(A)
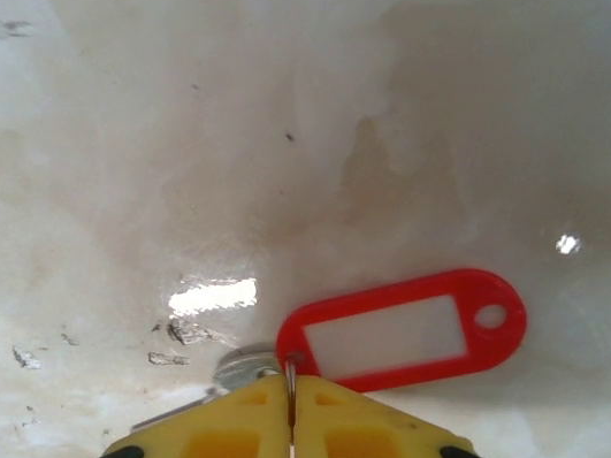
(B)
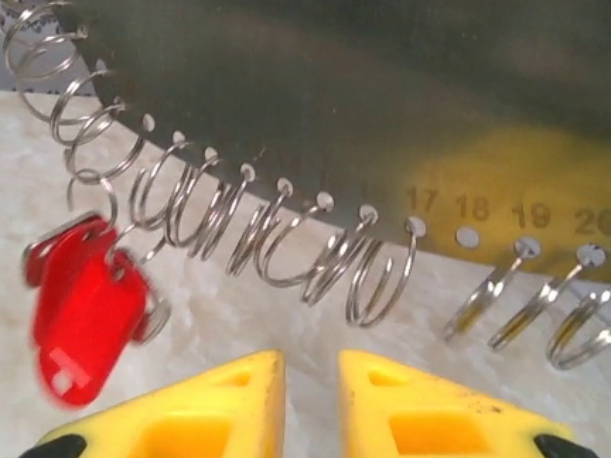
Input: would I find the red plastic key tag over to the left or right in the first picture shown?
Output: Right
